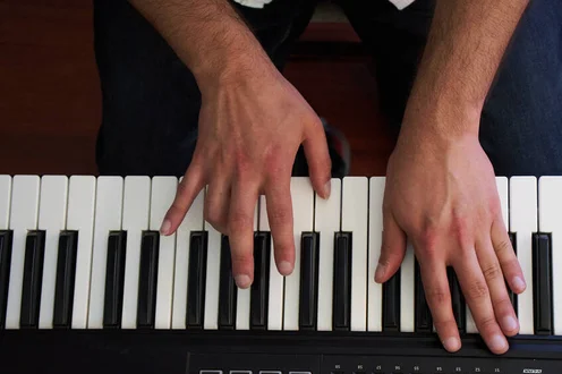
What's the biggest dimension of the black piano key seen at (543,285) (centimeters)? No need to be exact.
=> about 9 cm
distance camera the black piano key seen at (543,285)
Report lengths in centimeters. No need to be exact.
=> about 84 cm
